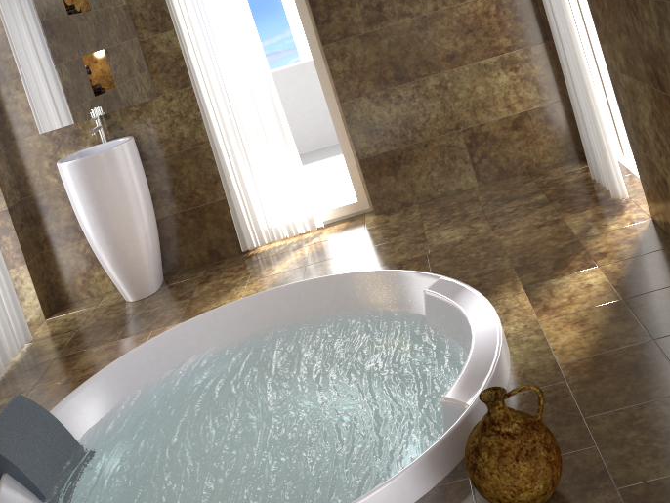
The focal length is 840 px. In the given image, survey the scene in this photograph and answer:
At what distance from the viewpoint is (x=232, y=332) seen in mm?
3888

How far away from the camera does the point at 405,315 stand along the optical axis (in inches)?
141

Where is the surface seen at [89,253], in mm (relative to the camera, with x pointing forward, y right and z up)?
(5355, -1519, -10)

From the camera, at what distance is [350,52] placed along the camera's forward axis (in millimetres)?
4874

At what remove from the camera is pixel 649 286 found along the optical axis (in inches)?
131

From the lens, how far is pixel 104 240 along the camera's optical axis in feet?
16.0

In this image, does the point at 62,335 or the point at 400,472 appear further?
the point at 62,335

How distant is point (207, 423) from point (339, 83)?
2.35 meters

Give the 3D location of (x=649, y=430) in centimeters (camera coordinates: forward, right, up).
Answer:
(258, 87, -47)

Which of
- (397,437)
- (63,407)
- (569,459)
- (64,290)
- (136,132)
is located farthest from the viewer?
(64,290)

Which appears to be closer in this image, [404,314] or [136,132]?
[404,314]

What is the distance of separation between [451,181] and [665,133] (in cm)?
201

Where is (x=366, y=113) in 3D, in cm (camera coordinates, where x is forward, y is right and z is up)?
(499, 19, 80)

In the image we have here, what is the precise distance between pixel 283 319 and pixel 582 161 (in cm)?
212

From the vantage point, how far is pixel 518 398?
269cm

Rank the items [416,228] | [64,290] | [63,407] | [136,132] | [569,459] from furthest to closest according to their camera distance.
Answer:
[64,290]
[136,132]
[416,228]
[63,407]
[569,459]

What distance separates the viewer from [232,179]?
5.15 m

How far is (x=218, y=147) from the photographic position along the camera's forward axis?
5.05 metres

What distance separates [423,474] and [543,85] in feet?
10.1

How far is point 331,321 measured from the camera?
147 inches

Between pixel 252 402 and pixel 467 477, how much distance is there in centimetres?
107

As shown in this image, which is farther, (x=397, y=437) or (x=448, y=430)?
(x=397, y=437)

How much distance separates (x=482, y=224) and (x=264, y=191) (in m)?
1.36
